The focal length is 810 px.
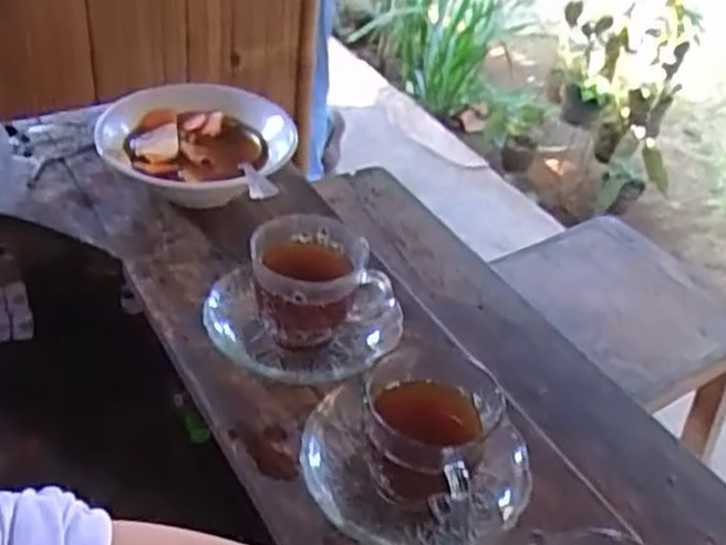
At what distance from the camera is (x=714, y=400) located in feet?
4.010

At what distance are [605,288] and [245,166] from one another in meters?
0.654

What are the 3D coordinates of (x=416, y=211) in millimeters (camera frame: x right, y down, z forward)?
(68, -78, 1023)

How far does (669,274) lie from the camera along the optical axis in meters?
1.229

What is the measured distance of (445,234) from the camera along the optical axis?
97.0 cm

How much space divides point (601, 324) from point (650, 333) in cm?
7.3

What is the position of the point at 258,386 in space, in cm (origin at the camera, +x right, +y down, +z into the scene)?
(-7.2, 7.8, 55.7)

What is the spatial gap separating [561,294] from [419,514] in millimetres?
690

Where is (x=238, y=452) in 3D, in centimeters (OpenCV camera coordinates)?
(-7.9, 11.5, 51.4)

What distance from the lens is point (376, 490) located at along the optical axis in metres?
0.501

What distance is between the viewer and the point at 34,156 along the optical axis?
74.6 cm

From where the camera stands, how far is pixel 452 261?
0.958 m

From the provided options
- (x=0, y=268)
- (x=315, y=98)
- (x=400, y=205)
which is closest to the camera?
(x=0, y=268)

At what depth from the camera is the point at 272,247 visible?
579 mm

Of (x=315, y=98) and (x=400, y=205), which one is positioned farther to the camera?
(x=315, y=98)

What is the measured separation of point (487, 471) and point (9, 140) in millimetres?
537

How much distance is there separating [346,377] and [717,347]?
731 millimetres

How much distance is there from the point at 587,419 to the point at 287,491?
0.388 meters

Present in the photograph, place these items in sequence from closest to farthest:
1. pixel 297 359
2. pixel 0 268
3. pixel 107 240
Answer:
1. pixel 297 359
2. pixel 107 240
3. pixel 0 268

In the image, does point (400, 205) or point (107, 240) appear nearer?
point (107, 240)

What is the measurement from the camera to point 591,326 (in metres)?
1.084

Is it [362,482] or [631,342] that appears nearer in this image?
[362,482]

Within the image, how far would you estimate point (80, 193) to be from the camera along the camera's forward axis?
0.718 m
